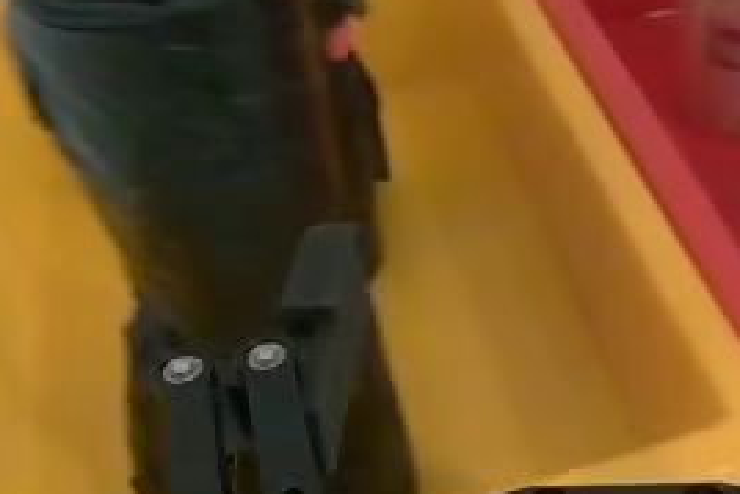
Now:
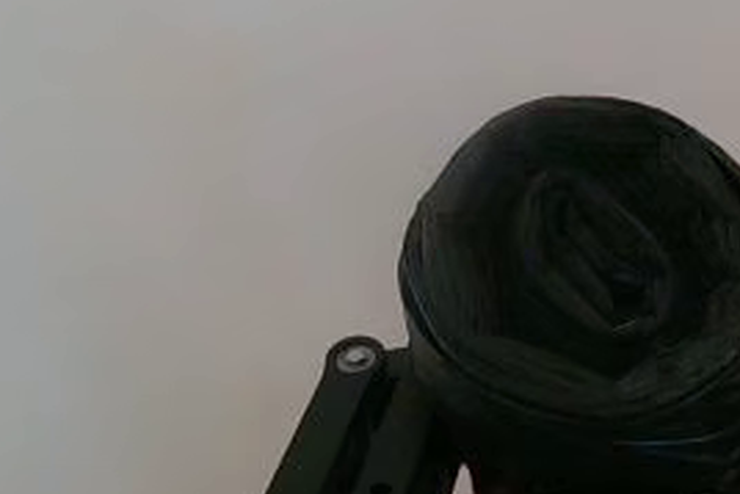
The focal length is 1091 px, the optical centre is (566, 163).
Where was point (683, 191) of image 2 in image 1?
moved
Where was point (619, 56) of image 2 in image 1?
out of view
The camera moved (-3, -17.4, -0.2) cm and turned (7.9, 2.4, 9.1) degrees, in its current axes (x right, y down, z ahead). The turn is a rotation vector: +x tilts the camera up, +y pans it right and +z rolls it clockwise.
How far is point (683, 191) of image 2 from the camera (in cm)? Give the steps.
Match in image 1: it moved, so can't triangulate
Estimated depth ≈ 13.8 cm
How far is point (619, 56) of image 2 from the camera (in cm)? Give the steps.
Match in image 1: out of view, so can't triangulate
Estimated depth ≈ 35.4 cm
